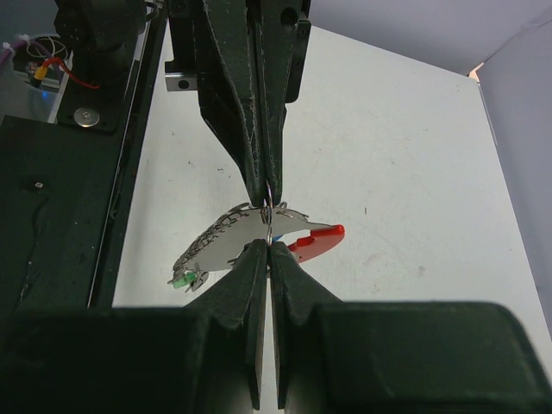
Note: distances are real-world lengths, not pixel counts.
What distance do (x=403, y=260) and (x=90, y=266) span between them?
17.20 inches

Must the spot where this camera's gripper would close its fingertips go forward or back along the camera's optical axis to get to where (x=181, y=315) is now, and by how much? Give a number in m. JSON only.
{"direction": "back", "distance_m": 0.115}

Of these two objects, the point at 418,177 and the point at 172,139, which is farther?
the point at 418,177

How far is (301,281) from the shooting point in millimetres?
96

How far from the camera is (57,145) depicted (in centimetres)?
41.4

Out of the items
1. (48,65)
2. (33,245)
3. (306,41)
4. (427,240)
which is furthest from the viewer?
(427,240)

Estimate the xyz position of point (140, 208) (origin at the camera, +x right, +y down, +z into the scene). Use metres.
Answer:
(-0.167, 0.003, 0.423)

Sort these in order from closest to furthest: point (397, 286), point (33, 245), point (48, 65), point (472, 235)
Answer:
point (33, 245) < point (48, 65) < point (397, 286) < point (472, 235)

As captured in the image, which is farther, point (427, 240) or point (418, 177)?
point (418, 177)

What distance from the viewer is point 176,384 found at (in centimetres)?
3.1

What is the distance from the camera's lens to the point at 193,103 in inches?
20.05

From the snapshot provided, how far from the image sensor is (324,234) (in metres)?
0.190

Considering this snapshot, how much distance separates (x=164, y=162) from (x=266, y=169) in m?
0.340

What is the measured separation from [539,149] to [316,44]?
0.482 meters

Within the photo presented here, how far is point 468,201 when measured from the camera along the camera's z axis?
0.634 meters

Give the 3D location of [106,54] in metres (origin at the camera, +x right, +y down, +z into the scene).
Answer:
(-0.206, -0.185, 0.412)

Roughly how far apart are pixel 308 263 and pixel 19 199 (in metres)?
0.358

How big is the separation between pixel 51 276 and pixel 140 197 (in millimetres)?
129

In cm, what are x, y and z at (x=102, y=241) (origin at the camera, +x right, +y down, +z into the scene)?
(-20.1, 4.1, 39.5)

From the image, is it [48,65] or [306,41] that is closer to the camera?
[306,41]

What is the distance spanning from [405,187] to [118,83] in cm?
48.3

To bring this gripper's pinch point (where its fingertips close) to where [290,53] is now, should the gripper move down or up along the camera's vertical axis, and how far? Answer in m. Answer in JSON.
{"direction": "up", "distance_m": 0.086}

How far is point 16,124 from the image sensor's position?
40.6 centimetres

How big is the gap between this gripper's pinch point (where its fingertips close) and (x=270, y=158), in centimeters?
4.0

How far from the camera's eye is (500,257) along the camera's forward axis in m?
0.608

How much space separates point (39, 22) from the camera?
470 millimetres

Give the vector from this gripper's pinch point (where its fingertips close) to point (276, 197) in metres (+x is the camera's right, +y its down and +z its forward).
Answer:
(0.004, -0.023, 0.005)
